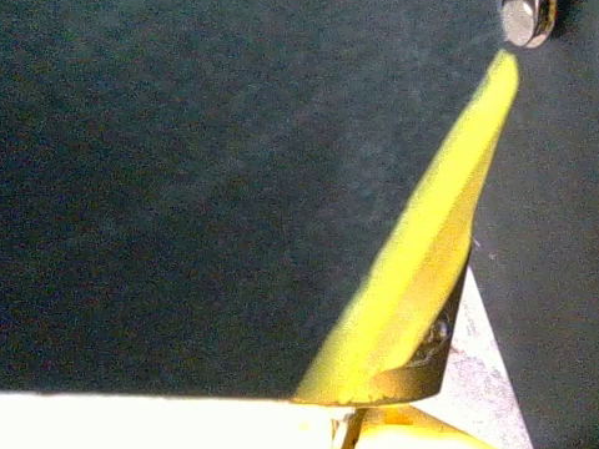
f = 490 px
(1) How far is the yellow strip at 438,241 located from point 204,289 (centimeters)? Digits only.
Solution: 2.2
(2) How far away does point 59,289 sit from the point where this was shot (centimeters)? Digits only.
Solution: 2.3
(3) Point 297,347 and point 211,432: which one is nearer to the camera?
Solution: point 297,347
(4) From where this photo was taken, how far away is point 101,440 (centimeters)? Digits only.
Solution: 10.2
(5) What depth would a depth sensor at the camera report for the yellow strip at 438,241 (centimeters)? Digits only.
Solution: 4.1
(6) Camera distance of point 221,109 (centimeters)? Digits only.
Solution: 2.6
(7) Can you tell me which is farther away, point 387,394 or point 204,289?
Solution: point 387,394
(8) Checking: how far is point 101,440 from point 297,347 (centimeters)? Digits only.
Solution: 8.9
